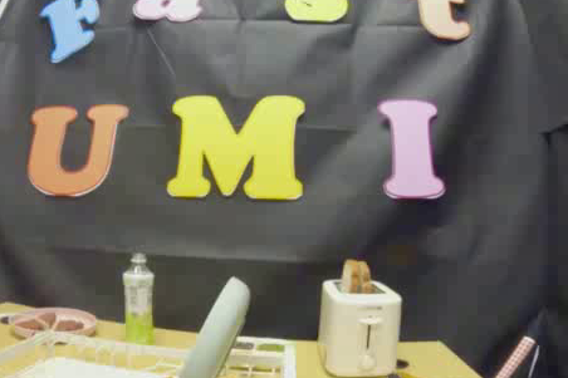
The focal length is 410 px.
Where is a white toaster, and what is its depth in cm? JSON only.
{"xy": [357, 338], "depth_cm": 63.7}
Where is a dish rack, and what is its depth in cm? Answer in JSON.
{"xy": [60, 373], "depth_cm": 49.9}
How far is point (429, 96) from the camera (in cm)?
101.9
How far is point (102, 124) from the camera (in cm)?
99.7
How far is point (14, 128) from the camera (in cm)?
98.2
